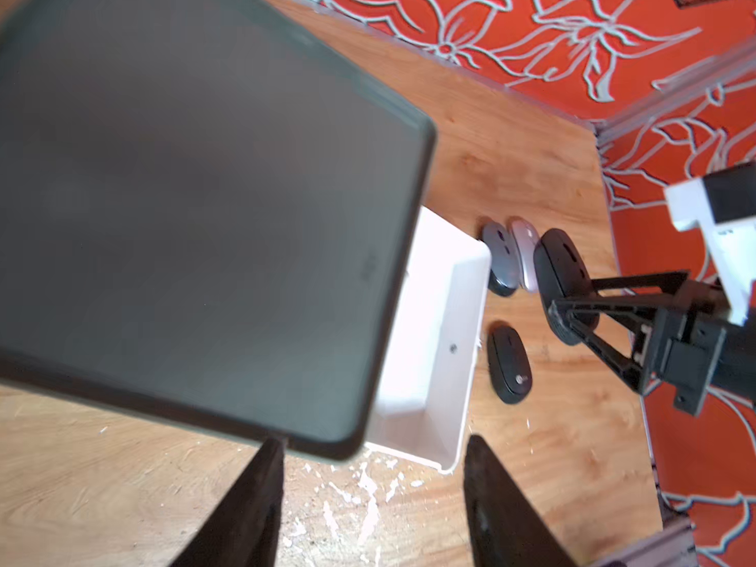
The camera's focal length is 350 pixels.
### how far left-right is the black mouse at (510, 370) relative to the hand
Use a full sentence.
The horizontal offset in the image from the tool tip to the black mouse at (510, 370) is 7.4 inches right.

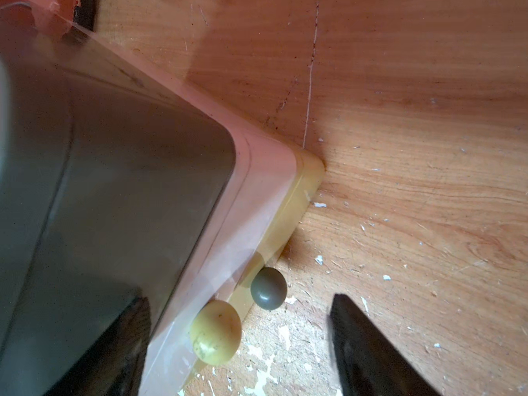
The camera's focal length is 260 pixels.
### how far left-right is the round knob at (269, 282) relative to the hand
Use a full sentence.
The horizontal offset in the image from the tool tip to the round knob at (269, 282) is 0.7 inches right.

